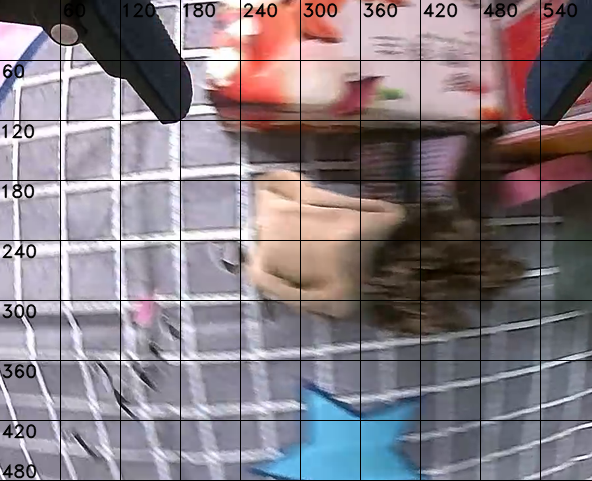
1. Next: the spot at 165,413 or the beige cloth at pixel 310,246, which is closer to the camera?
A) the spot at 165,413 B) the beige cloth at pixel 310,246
B) the beige cloth at pixel 310,246
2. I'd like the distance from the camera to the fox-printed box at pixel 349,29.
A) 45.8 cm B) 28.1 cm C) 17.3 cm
C) 17.3 cm
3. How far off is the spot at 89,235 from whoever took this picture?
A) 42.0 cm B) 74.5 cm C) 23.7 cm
C) 23.7 cm
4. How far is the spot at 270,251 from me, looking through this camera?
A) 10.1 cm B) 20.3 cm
B) 20.3 cm
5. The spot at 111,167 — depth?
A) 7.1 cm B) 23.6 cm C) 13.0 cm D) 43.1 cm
B) 23.6 cm
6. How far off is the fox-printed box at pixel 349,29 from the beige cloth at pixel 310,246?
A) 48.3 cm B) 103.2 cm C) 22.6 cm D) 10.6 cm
D) 10.6 cm
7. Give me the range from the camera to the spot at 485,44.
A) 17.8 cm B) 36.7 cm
A) 17.8 cm
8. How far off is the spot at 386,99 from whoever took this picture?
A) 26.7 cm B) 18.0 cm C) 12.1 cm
B) 18.0 cm
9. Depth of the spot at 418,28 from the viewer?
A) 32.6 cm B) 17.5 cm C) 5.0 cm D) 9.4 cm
B) 17.5 cm
